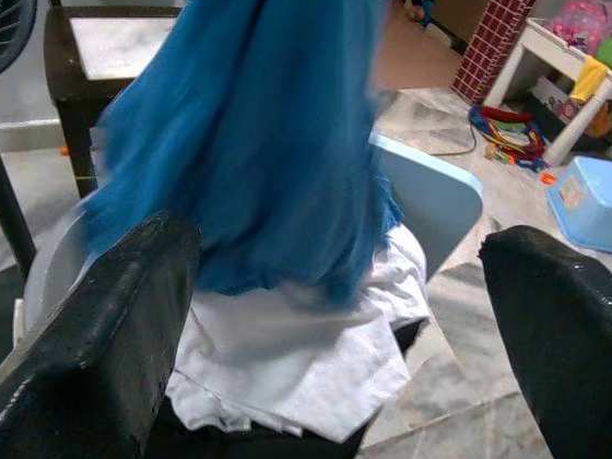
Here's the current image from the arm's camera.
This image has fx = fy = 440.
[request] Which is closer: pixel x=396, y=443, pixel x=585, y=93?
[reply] The closer one is pixel x=396, y=443.
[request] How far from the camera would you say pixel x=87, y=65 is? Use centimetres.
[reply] About 88.2 centimeters.
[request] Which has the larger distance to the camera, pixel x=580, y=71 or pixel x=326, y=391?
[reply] The more distant is pixel x=580, y=71.
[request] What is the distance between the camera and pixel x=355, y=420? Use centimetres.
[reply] 30.0 centimeters from the camera.
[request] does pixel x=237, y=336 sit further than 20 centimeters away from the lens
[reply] Yes
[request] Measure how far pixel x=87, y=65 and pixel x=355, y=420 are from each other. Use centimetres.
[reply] Around 87.3 centimeters.
